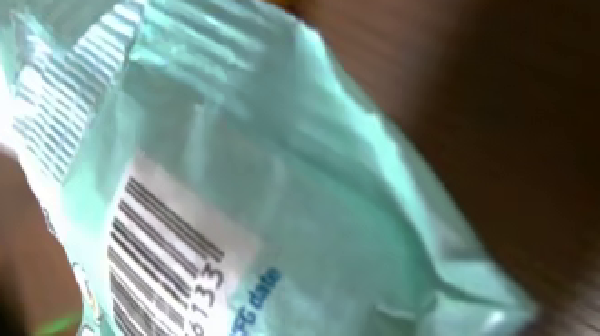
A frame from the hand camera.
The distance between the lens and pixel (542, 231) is 12.0 cm.
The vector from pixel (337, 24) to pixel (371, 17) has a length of 1.0 cm.
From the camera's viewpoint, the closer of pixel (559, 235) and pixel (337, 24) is pixel (559, 235).
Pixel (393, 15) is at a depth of 13.1 cm.
